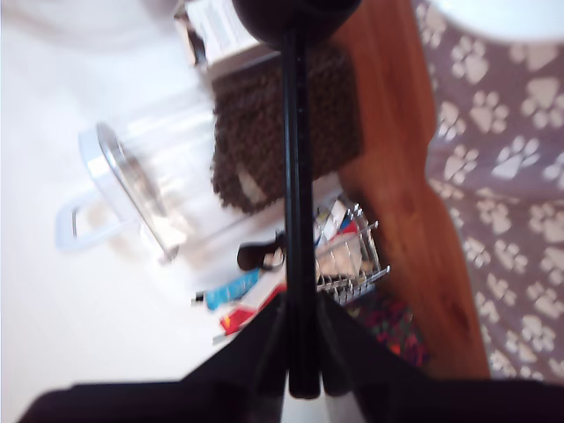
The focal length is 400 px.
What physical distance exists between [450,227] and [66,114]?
0.447 m

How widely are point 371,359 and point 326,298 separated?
38 mm

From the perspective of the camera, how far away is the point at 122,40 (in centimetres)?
46.6

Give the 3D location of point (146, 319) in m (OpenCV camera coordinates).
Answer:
(-0.203, 0.148, 0.575)

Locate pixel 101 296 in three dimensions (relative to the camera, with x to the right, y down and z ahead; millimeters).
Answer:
(-252, 109, 543)

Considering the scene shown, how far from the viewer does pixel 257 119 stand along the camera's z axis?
1.408 feet

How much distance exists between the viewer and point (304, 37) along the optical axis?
0.452ft

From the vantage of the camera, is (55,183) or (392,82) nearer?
(392,82)

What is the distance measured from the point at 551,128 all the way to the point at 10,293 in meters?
0.590

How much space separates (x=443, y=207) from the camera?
399mm

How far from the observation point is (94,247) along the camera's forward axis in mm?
522

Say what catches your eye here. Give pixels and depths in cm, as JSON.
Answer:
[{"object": "spoon handle", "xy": [298, 220], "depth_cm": 12.2}]

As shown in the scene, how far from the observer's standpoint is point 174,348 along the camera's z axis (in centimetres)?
60.4

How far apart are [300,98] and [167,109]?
41.2 centimetres

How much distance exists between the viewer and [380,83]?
401 millimetres

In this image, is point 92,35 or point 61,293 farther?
point 61,293

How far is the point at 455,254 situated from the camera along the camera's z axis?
42.0cm

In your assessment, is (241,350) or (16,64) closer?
(241,350)
